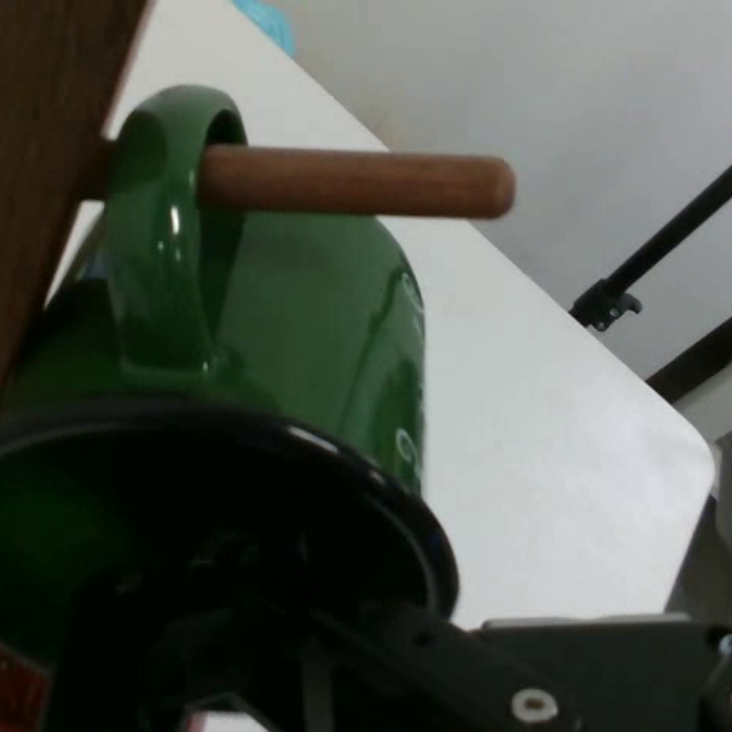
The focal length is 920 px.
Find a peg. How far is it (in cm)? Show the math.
Pixel: (355, 182)
Opposite edges: (200, 176), (515, 189)
Span in the image = √((515 − 200)² + (189 − 176)²) = 315 px
Physical span ≈ 4.8 cm
Distance from the camera = focal length × physical span ÷ span in the image = 920 × 4.8 ÷ 315 = 14.0 cm
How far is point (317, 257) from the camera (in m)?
0.176
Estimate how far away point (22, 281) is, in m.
0.150
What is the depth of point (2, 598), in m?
0.174
